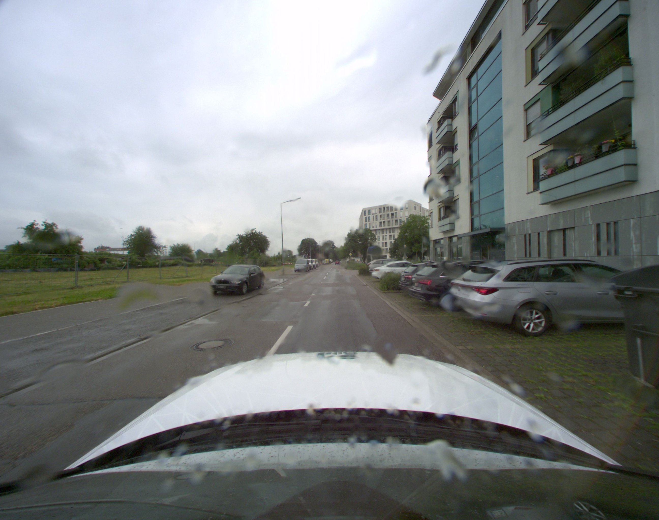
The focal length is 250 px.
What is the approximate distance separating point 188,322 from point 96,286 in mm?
12079

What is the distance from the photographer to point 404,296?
401 inches

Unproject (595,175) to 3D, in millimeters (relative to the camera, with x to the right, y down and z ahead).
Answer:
(9653, -3031, 9124)

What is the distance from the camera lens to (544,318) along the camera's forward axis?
15.5 ft

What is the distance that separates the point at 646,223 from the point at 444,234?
15.1 m

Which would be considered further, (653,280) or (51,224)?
(51,224)

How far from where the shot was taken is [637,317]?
8.24ft

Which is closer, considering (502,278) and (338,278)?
(502,278)

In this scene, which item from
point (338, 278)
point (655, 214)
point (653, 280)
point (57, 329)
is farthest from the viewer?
point (338, 278)

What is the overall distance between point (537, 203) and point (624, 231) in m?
4.12

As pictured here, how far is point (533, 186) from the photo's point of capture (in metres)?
12.6

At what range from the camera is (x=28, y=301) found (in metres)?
8.99

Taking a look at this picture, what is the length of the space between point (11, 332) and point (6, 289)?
1173 centimetres

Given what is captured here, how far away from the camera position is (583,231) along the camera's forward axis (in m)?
10.1

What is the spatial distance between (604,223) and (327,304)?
10806mm

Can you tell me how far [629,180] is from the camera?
8.31 meters

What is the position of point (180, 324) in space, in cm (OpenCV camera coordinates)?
(-398, 169, 641)

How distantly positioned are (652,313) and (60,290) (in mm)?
19189

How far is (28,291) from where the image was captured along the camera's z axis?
11.9m

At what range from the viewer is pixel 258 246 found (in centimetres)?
7954

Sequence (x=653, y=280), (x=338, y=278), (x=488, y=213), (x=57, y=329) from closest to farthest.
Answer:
(x=653, y=280)
(x=57, y=329)
(x=488, y=213)
(x=338, y=278)

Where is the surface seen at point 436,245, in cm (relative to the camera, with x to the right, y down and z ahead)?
(1060, -134, 2556)

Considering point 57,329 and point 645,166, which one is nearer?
point 57,329
